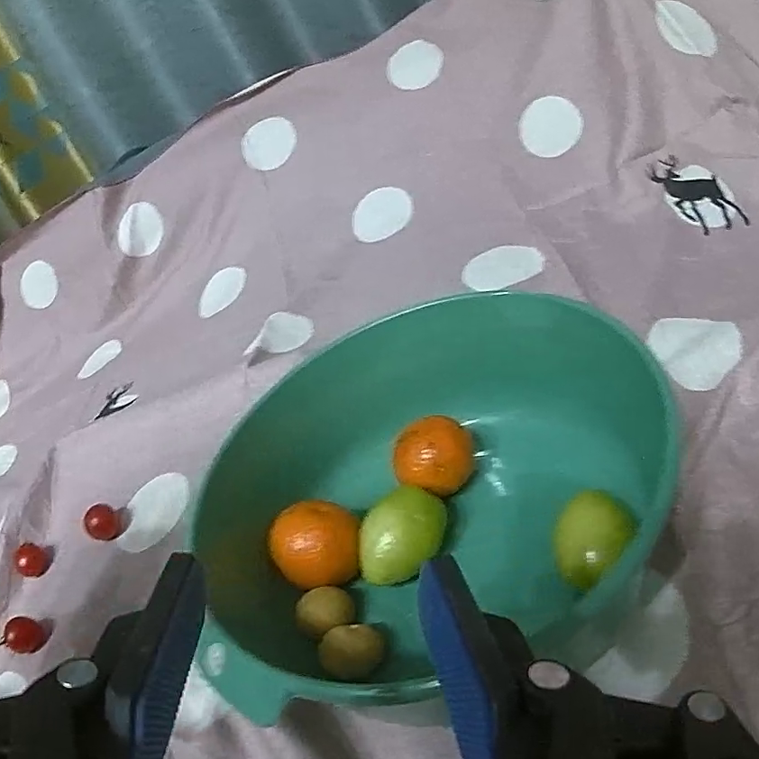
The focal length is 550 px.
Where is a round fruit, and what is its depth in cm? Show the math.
Pixel: (315, 537)
Edge pixels: (268, 545), (357, 545)
Apparent span = 357 - 268 = 89 px
Actual span: about 4.3 cm
Distance from the camera = focal length * actual span / apparent span = 550 * 4.3 / 89 = 26.6 cm
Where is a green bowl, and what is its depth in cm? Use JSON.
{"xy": [565, 403], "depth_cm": 25.2}
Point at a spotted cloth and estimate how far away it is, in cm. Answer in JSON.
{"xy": [600, 122], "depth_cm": 40.9}
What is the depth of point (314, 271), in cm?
55.1
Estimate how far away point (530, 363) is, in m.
0.259
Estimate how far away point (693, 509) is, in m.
0.203
